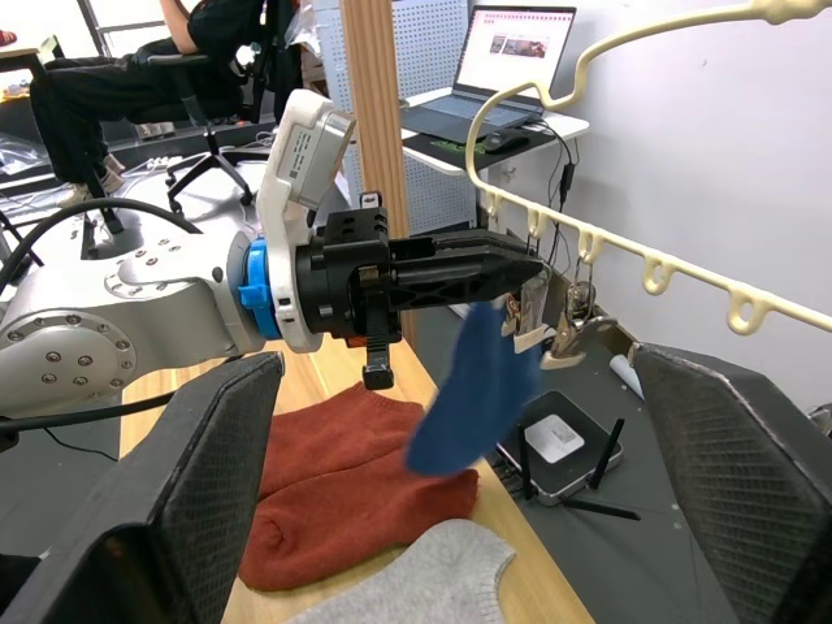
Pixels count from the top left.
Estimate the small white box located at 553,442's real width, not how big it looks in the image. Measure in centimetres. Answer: 9.7 centimetres
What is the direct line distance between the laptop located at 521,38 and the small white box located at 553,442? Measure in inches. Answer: 37.0 inches
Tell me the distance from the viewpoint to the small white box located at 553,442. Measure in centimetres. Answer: 112.3 centimetres
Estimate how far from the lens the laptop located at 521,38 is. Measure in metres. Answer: 1.194 metres
